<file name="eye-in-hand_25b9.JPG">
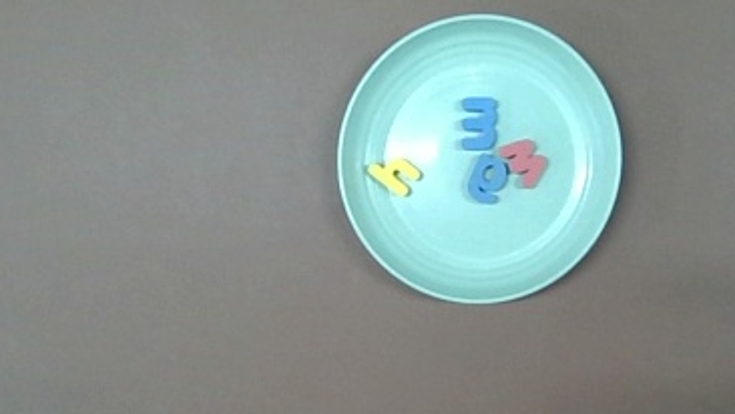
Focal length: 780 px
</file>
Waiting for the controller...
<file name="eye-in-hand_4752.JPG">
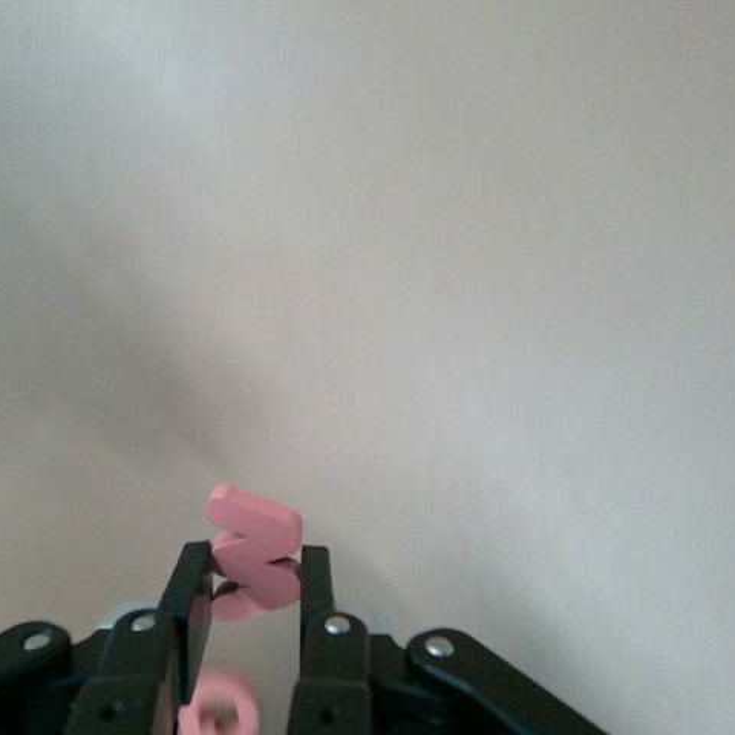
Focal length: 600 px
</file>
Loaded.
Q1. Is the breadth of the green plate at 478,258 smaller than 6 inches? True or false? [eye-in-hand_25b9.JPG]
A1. false

